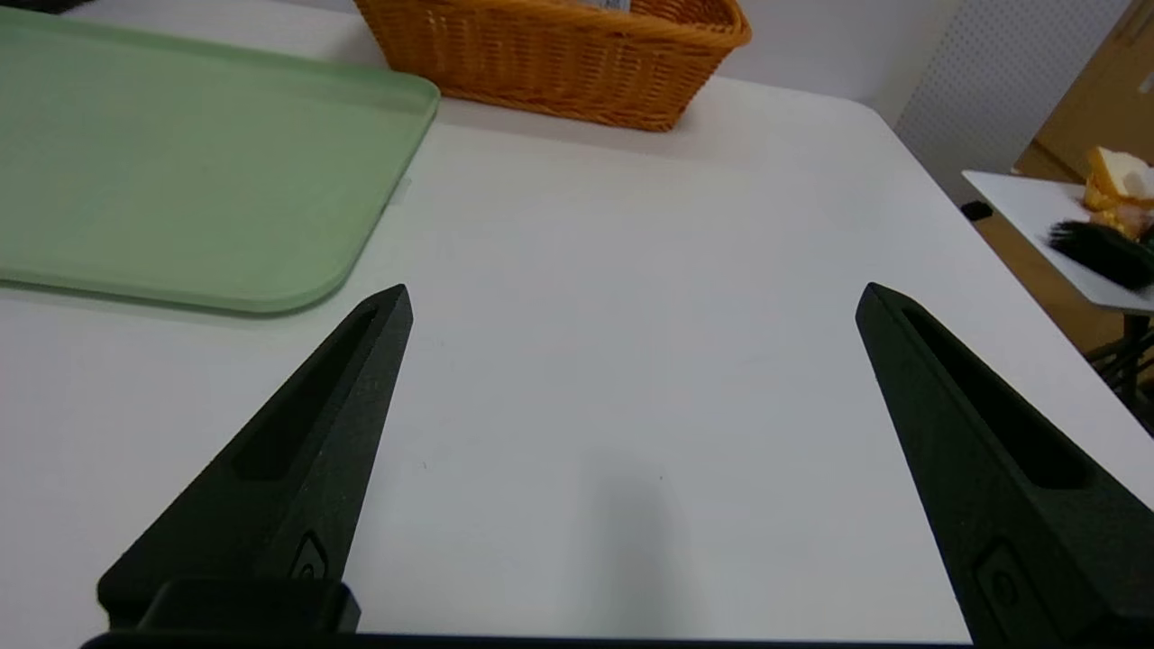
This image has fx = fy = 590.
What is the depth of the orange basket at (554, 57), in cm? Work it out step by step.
Actual size: about 24.4 cm
Edges: (389, 65), (718, 65)
Size in pixels = 718 - 389 = 329 px
Distance = focal length * actual size / size in pixels = 590 * 24.4 / 329 = 43.8 cm
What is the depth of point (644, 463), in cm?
22.9
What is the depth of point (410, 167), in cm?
37.5
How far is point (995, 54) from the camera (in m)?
1.211
